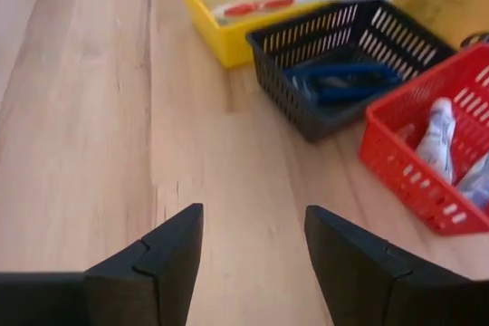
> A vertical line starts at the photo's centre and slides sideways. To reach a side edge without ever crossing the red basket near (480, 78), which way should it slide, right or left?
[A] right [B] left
[B]
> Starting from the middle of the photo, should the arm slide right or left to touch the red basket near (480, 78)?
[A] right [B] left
[A]
